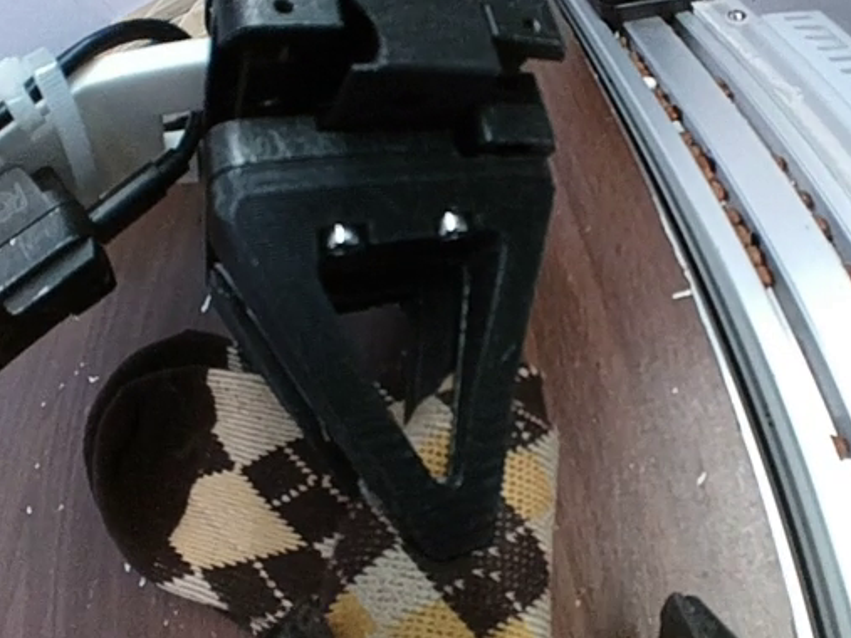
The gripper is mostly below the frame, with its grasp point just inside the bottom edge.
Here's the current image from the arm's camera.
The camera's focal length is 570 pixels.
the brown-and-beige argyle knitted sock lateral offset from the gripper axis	74 mm left
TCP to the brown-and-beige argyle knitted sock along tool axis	47 mm
